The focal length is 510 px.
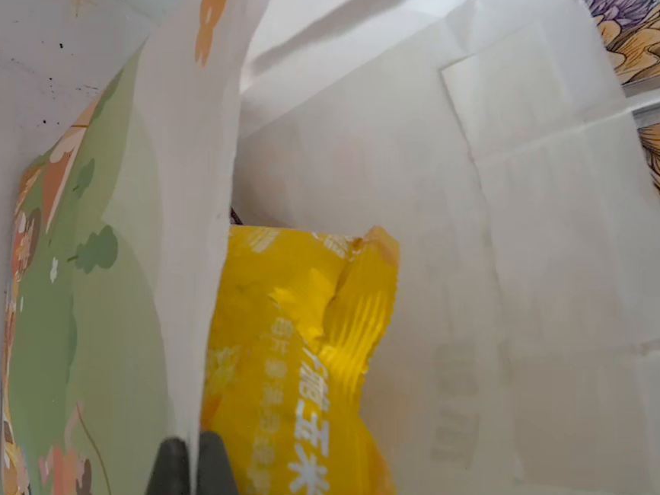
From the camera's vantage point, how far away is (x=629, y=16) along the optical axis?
59.6 centimetres

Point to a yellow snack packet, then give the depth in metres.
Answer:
[303, 409], 0.120 metres

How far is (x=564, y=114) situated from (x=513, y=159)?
0.022 meters

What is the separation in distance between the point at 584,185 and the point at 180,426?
18.1 centimetres

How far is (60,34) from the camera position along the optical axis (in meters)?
0.318

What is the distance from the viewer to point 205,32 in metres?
0.105

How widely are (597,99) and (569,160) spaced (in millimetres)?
22

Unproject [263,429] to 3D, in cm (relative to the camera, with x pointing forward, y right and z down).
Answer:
(11.6, -1.6, 3.6)

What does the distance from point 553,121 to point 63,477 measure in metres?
0.201

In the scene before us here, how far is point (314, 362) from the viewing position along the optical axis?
0.421 feet

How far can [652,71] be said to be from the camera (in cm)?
70.7

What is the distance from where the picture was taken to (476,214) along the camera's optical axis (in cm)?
22.9

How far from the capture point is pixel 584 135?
0.216 metres

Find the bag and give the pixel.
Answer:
(508, 211)

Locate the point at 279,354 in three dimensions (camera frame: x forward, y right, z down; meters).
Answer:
(0.126, -0.013, 0.023)

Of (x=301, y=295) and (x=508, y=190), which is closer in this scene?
(x=301, y=295)

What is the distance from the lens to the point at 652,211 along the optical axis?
22.2 centimetres
